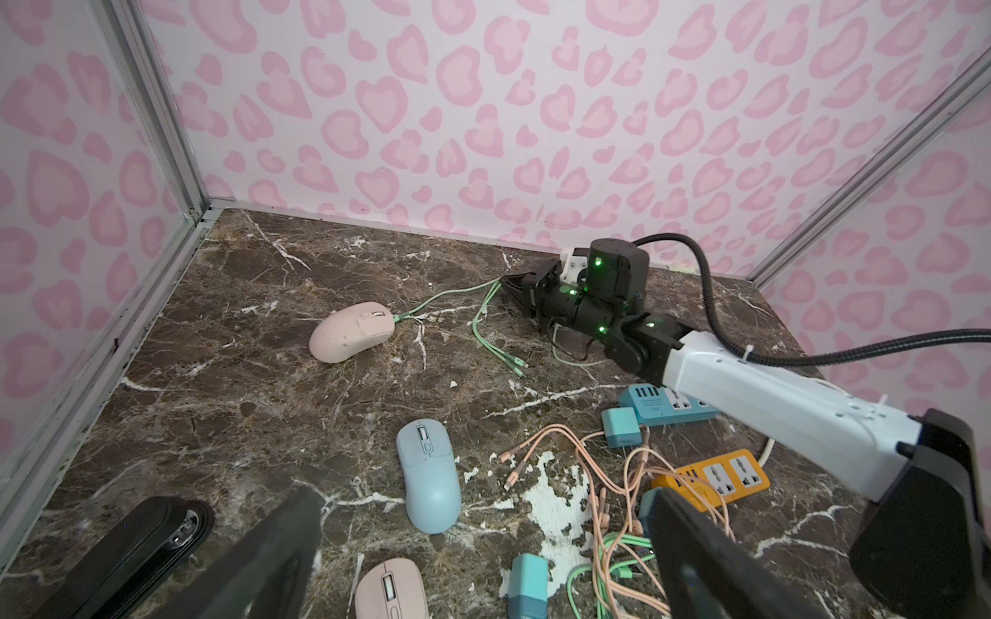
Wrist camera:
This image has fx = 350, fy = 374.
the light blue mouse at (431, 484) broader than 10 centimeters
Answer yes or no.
No.
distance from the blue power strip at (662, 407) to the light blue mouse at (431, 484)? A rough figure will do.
34 centimeters.
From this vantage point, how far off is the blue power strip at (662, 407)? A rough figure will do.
50 centimeters.
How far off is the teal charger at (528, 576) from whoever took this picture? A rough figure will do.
32 centimeters.
